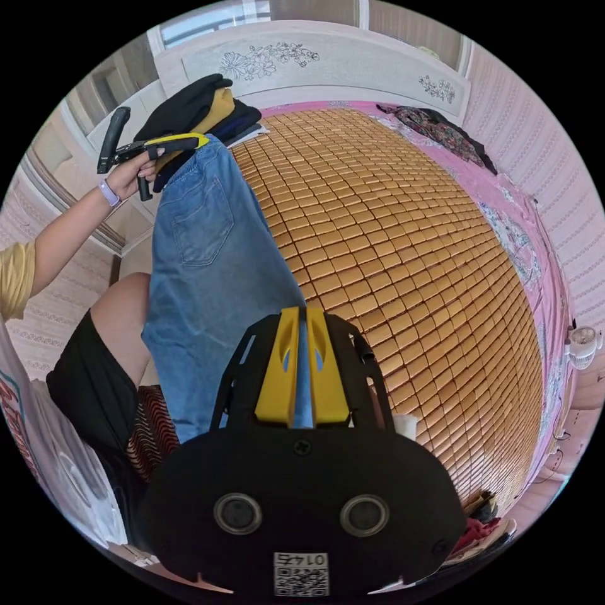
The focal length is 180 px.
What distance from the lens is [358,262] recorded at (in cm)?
33.5

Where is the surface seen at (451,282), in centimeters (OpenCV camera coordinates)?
(33.9, -6.4, 32.2)

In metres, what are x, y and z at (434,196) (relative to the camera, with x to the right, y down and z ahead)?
(0.398, -0.347, 0.387)

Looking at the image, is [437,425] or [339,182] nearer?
[437,425]

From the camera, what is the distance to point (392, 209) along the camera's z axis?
369 millimetres

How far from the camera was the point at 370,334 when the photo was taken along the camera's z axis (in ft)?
0.98

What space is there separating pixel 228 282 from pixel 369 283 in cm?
25.9

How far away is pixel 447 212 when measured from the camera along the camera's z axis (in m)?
0.37

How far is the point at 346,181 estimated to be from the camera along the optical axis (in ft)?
1.29

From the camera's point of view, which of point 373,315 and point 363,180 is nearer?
point 373,315

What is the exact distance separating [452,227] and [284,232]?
0.47 m

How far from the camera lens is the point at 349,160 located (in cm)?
42.5

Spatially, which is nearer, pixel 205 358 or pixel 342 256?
pixel 205 358

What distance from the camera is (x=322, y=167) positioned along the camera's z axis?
0.41 meters

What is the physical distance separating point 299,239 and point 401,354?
30.1 cm

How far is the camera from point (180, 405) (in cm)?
24.2

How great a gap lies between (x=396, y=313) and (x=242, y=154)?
0.68 m

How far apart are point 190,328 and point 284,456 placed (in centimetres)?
30.6

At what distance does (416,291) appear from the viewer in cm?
32.0

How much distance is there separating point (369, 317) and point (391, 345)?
65 millimetres

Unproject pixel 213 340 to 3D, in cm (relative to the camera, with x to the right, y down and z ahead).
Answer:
(-15.4, 5.2, 27.3)
